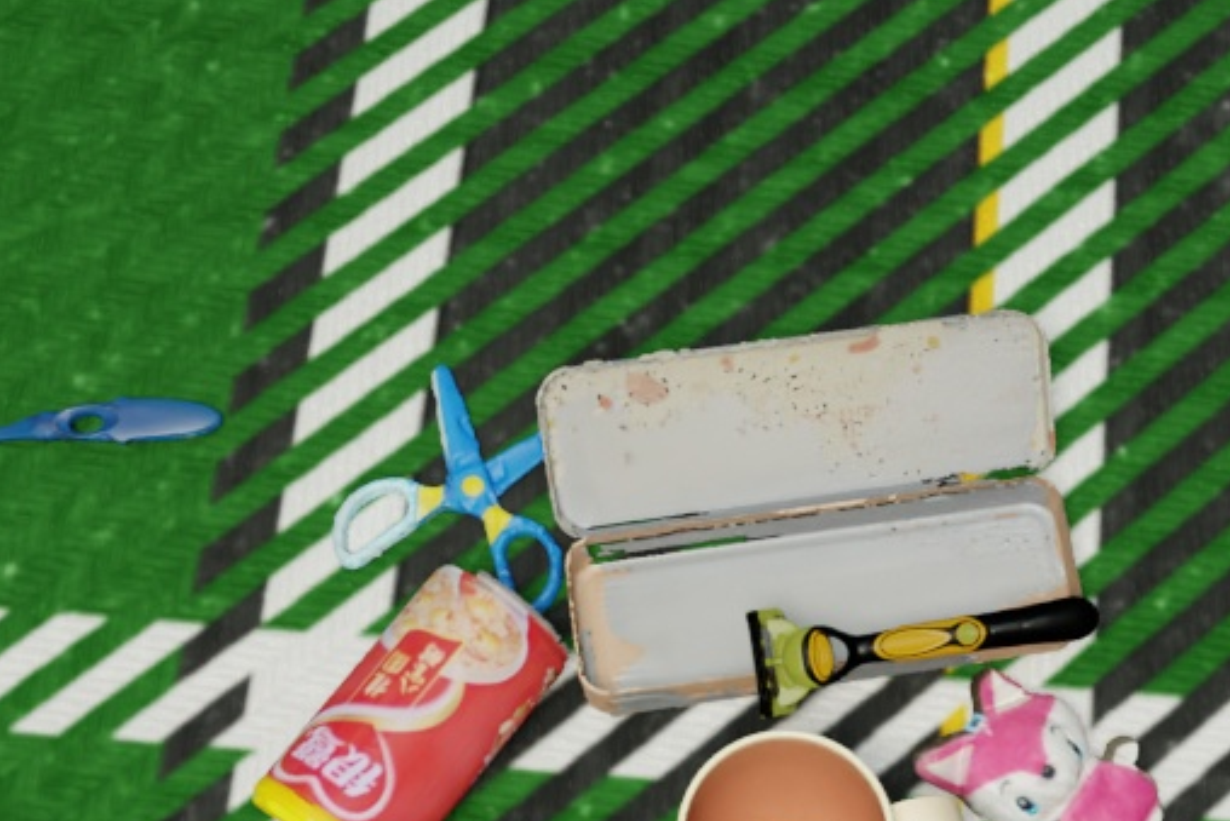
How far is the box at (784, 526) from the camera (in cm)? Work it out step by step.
Opposite edges: (554, 523), (1055, 448)
Real span parallel to the image plane ~ 21.4 cm
Span in pixels = sqrt((1055 - 554)**2 + (523 - 448)**2) = 507 px
Focal length ~ 2220 px
Depth = focal length * real span / span in pixels = 2220 * 21.4 / 507 = 93.7 cm
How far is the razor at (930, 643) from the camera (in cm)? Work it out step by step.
Opposite edges: (753, 665), (1098, 627)
Real span parallel to the image plane ~ 14.2 cm
Span in pixels = sqrt((1098 - 753)**2 + (665 - 627)**2) = 347 px
Depth = focal length * real span / span in pixels = 2220 * 14.2 / 347 = 90.8 cm
